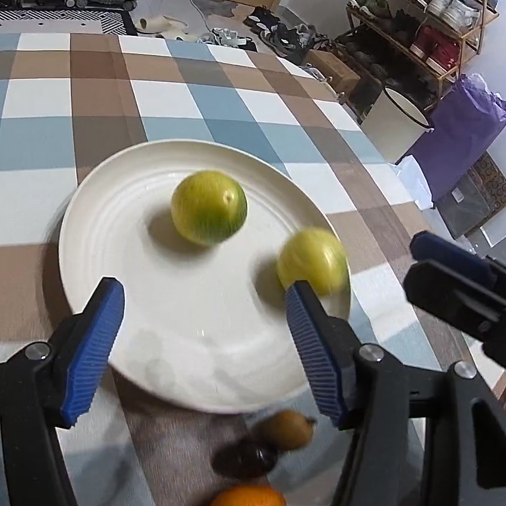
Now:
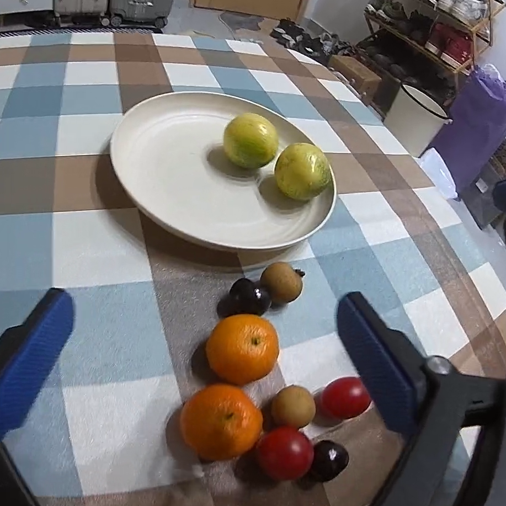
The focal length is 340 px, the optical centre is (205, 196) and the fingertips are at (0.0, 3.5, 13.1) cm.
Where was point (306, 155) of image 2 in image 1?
[322, 252]
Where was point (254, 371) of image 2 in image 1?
out of view
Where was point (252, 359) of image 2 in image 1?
out of view
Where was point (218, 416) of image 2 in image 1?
out of view
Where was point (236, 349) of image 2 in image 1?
out of view
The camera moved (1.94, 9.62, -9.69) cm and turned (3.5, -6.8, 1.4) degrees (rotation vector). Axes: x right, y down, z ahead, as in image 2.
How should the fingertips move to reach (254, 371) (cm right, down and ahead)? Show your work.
Match in image 1: out of view, so can't triangulate
Depth by eye ≈ 19.3 cm
Right of the camera ≈ 3.1 cm
Down from the camera ≈ 11.1 cm
Offset = (right, down, depth) − fingertips = (3.1, 11.1, 19.3) − (0.0, 3.5, 13.1) = (3.1, 7.6, 6.2) cm
If I closed now, would that point be between the fingertips? no
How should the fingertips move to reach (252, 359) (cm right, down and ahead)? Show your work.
Match in image 1: out of view, so can't triangulate
Depth by eye ≈ 19.4 cm
Right of the camera ≈ 3.0 cm
Down from the camera ≈ 10.2 cm
Offset = (right, down, depth) − fingertips = (3.0, 10.2, 19.4) − (0.0, 3.5, 13.1) = (3.0, 6.7, 6.3) cm
If I closed now, would that point be between the fingertips? no
